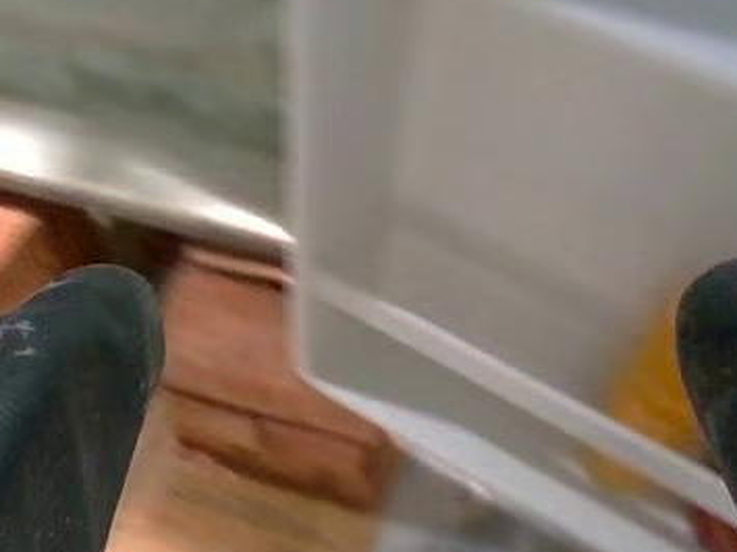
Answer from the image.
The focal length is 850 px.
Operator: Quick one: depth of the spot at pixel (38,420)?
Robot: 67 mm or so.
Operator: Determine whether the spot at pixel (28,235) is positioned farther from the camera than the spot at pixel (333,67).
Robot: yes
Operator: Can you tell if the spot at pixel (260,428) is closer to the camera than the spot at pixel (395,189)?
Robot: no
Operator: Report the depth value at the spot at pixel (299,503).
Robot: Around 844 mm.
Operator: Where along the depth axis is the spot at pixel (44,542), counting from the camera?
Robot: Roughly 70 mm.
